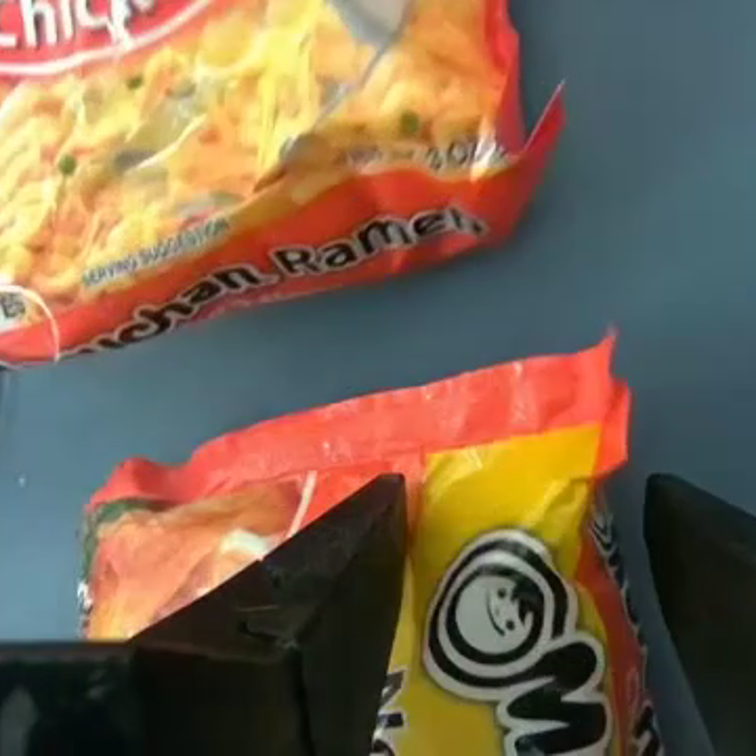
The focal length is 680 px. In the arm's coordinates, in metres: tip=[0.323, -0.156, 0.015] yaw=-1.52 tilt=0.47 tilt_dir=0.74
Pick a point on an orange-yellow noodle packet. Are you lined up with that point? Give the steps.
Orange-yellow noodle packet: at (513, 679)
Going straight down, the gripper lands at: (529, 503)
Error right in the picture ≈ 0.002 m
Error up in the picture ≈ -0.021 m
Picture right, in the arm's axes = (cos(yaw), sin(yaw)) = (cos(-1.52), sin(-1.52)) = (0.051, -0.999)
Picture up, in the arm's axes = (-sin(yaw), cos(yaw)) = (0.999, 0.051)
Move = error right × picture right + error up × picture up = 0.002 × (0.051, -0.999) + (-0.021) × (0.999, 0.051) = (-0.021, -0.003) m
Target = tip + move = (0.323, -0.156) + (-0.021, -0.003) = (0.302, -0.159) m
Length of the move = √((-0.021)² + (-0.003)²) = 0.021 m
Lined up (within 0.02 m)? 0.021 ≥ 0.02, so no
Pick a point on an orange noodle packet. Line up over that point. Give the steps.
Orange noodle packet: at (135, 166)
Going straight down, the gripper lands at: (529, 503)
Error right in the picture ≈ -0.057 m
Error up in the picture ≈ 0.053 m
Picture right, in the arm's axes = (cos(yaw), sin(yaw)) = (cos(-1.52), sin(-1.52)) = (0.051, -0.999)
Picture up, in the arm's axes = (-sin(yaw), cos(yaw)) = (0.999, 0.051)
Move = error right × picture right + error up × picture up = -0.057 × (0.051, -0.999) + 0.053 × (0.999, 0.051) = (0.050, 0.060) m
Target = tip + move = (0.323, -0.156) + (0.050, 0.060) = (0.373, -0.096) m
Length of the move = √(0.050² + 0.060²) = 0.078 m
Lined up before moving (within 0.02 m)? 0.078 ≥ 0.02, so no
